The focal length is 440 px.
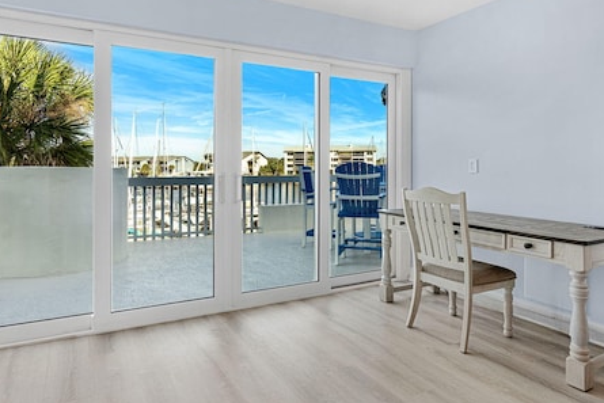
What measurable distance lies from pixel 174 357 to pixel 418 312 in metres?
1.89

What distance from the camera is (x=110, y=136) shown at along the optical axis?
9.57 feet

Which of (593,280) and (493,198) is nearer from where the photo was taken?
(593,280)

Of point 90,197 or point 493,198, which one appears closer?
point 90,197

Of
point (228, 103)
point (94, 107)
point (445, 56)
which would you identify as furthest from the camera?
point (445, 56)

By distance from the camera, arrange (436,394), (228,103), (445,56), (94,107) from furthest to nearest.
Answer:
(445,56) → (228,103) → (94,107) → (436,394)

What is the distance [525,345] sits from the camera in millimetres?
2980

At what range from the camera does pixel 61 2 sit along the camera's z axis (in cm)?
259

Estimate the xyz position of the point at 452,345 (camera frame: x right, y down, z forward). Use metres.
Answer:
(0.95, 0.91, 2.94)

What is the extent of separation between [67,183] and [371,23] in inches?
115

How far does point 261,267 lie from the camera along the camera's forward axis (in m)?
3.70

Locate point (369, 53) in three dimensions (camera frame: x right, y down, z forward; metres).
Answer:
(0.62, -1.36, 3.96)

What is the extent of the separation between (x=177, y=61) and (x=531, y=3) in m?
2.68

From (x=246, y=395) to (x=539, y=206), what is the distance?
247 cm

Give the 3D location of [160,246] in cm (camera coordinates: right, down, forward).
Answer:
(-107, 33, 325)

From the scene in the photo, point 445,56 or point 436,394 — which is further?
point 445,56

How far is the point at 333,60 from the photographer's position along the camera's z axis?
3.86 metres

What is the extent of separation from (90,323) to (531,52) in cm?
372

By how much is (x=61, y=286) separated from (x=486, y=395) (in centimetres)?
263

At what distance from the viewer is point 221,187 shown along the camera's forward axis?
11.1 feet

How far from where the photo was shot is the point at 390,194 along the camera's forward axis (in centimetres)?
433

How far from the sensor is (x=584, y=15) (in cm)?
295

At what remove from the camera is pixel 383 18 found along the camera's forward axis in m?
3.86
